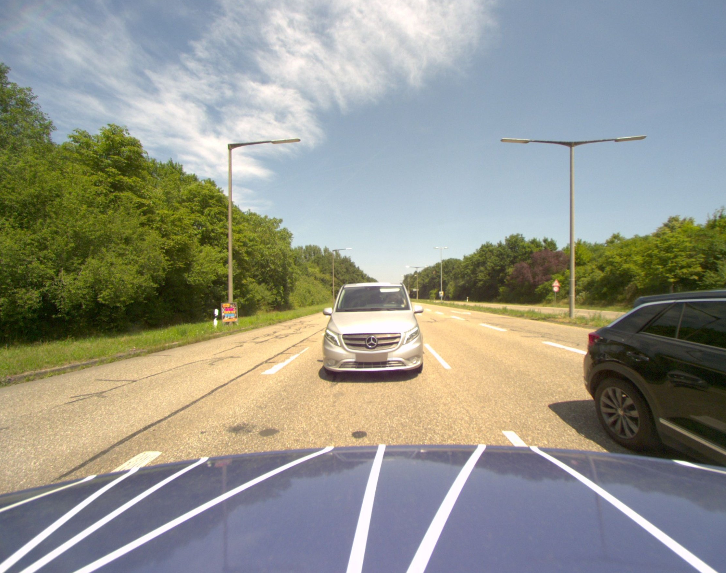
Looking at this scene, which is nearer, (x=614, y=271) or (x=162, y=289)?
(x=162, y=289)

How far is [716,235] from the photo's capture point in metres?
21.9

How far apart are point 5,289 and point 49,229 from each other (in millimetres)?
2056

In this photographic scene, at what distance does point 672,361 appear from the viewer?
7.15 ft

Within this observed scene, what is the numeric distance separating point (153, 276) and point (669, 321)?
1526cm

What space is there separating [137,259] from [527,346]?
14.9 meters

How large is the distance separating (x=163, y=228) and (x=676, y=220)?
5454cm

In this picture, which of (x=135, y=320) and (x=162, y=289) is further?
(x=162, y=289)

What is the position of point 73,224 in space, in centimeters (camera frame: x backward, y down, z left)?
(-1054, -200, 947)

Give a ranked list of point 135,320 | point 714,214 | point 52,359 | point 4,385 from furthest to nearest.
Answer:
point 714,214
point 135,320
point 52,359
point 4,385

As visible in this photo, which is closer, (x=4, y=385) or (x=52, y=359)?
(x=4, y=385)

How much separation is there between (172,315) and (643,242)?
44.7m

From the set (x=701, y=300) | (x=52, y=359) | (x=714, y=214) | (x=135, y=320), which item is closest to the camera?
(x=52, y=359)

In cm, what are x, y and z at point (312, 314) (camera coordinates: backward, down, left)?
(-2702, 260, 442)

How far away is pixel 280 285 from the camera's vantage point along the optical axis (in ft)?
108

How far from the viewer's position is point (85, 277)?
33.6 ft

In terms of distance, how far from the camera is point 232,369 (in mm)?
7172

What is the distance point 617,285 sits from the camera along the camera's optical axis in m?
29.8

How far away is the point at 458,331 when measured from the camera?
41.2 feet

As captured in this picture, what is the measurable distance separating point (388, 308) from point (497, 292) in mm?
60886

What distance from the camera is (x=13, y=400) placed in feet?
17.9

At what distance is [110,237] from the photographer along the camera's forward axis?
39.3 feet

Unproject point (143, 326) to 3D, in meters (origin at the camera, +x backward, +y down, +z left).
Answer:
(-16.34, 2.16, 11.48)
